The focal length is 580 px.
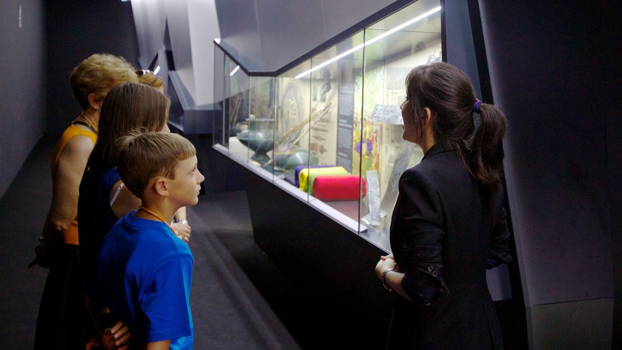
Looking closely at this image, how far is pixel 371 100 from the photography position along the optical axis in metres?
2.81

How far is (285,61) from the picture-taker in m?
7.15

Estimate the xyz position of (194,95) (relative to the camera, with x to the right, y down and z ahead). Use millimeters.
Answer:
(-2006, -1370, 10016)

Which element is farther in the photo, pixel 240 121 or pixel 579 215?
pixel 240 121

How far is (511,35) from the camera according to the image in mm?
2070

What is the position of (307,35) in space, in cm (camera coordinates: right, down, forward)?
(-4, -151, 633)

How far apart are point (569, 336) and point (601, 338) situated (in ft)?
0.41

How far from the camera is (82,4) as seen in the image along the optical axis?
62.6 feet

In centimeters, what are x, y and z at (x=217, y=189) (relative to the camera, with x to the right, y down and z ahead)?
(-140, 22, 875)

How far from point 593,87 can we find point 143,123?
1.59 m

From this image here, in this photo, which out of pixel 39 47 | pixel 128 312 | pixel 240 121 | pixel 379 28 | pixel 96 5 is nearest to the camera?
pixel 128 312

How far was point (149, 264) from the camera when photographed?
1.28 m

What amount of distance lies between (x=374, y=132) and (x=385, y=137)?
0.13 m

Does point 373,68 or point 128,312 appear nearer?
point 128,312

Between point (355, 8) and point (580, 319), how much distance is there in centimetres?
365

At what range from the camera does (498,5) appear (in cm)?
207

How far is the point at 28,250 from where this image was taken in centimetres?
529

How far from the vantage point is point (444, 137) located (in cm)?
153

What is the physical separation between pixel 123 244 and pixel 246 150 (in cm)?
460

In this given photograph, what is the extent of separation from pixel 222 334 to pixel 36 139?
1271 centimetres

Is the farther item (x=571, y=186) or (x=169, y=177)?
(x=571, y=186)

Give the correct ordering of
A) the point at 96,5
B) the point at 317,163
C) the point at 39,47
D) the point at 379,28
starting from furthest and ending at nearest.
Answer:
the point at 96,5
the point at 39,47
the point at 317,163
the point at 379,28

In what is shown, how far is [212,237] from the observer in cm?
596
